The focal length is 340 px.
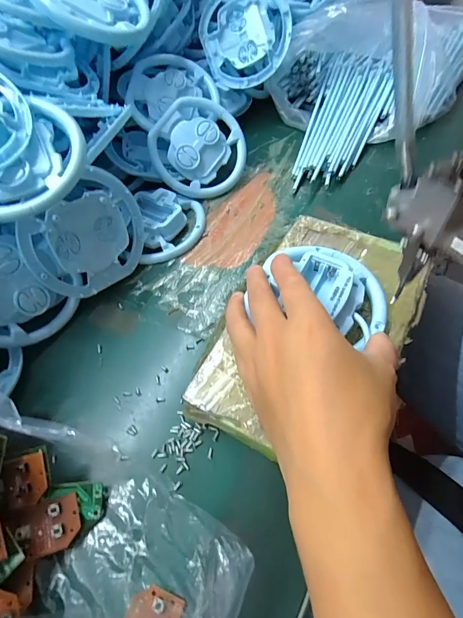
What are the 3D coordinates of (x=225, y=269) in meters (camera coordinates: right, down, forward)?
(-0.006, -0.037, 0.327)

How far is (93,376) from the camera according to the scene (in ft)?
0.902

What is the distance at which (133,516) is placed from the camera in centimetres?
21.1

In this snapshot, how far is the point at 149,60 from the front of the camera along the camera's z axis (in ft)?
1.289

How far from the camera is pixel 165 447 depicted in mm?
236

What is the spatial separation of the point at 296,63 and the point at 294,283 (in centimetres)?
35.1

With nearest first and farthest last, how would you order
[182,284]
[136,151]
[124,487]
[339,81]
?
[124,487] < [182,284] < [136,151] < [339,81]

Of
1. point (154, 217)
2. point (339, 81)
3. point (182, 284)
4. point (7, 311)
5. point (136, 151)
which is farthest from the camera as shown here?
point (339, 81)

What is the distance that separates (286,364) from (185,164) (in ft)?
0.912

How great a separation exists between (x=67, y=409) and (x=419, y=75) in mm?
497

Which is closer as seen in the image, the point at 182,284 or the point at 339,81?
the point at 182,284

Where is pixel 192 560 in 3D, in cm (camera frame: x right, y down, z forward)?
(-2.4, 15.1, 19.7)

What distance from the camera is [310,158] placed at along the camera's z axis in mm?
391

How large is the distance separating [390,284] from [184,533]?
0.763 feet

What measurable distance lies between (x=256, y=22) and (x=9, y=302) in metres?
0.396

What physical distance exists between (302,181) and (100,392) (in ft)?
0.988

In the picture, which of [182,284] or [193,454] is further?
[182,284]

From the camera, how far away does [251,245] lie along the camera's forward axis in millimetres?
340

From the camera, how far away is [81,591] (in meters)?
0.193

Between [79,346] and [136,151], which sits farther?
[136,151]

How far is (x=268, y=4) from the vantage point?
1.307 feet

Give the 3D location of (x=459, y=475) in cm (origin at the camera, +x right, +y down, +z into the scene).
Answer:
(23.0, 16.9, 33.9)

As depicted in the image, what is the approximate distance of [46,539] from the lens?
20.0 centimetres
